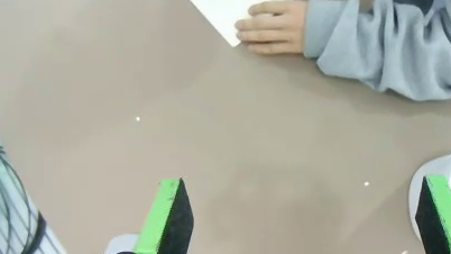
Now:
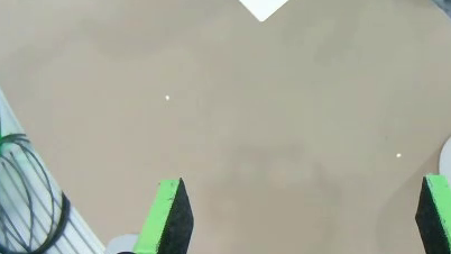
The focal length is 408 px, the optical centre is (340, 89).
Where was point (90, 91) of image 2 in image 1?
[65, 109]
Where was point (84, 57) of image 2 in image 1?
[61, 75]
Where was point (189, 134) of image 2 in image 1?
[158, 156]
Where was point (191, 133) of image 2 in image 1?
[160, 155]
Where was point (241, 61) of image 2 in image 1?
[212, 85]
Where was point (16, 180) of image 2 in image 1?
out of view
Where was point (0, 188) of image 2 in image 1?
out of view
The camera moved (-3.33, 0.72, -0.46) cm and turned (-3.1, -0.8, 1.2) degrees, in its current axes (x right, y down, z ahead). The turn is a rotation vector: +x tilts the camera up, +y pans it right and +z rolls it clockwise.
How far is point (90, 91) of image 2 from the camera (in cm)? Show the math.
Match in image 1: (65, 109)
Lens distortion: too large to triangulate
Depth ≈ 50.4 cm
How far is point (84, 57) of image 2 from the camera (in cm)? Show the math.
Match in image 1: (61, 75)
Lens distortion: too large to triangulate
Depth ≈ 51.2 cm
